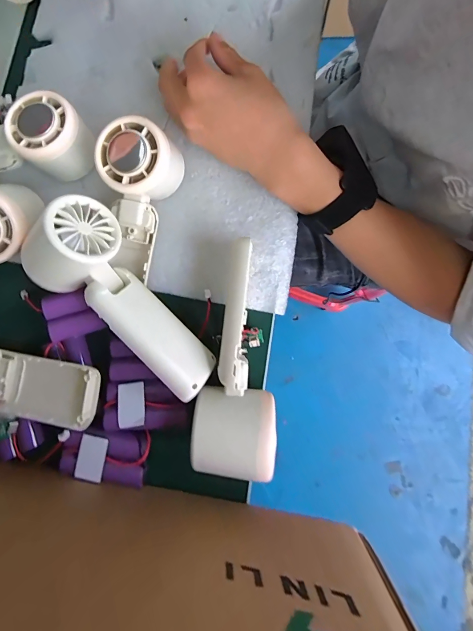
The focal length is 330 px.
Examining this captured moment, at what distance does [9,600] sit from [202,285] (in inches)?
8.25

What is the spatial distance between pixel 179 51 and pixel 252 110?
13.3cm

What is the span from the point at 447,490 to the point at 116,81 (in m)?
1.231

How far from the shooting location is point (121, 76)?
0.867ft

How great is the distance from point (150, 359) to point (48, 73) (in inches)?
11.22

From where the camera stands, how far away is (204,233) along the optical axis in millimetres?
271

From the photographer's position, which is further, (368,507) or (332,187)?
(368,507)

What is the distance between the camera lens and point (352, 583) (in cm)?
22.3

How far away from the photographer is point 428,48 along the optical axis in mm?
204

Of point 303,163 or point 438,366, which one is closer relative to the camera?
point 303,163

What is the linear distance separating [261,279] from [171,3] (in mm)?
286

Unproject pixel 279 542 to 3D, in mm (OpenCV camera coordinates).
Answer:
(24, 135, 246)

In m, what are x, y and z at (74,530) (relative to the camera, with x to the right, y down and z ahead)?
(-0.103, 0.128, 0.230)

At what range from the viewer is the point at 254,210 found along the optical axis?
0.270m

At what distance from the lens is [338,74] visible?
13.68 inches

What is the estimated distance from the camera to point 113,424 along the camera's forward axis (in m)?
0.267

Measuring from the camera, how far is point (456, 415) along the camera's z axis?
1.031 m

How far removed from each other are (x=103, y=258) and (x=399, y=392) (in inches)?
39.64

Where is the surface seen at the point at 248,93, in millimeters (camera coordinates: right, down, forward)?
(9, -160, 206)

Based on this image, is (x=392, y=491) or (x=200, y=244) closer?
(x=200, y=244)

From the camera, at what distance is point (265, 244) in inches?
10.75
